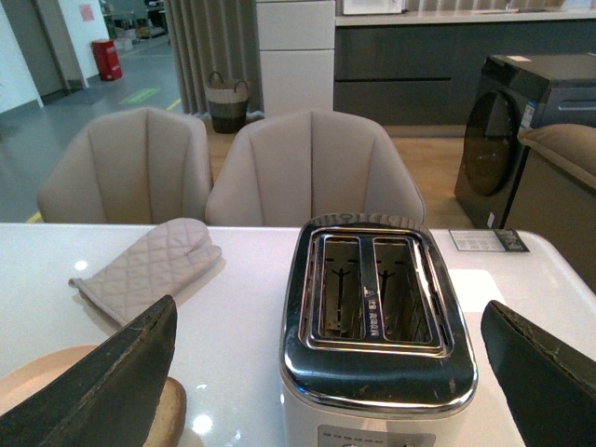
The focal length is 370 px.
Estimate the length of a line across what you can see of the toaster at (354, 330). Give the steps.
Physical span ≈ 14.9 cm
Edge pixels: (282, 330), (467, 330)
Span in pixels = 467 − 282 = 185 px
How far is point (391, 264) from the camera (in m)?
0.422
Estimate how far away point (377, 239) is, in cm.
41.1
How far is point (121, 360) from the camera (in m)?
0.073
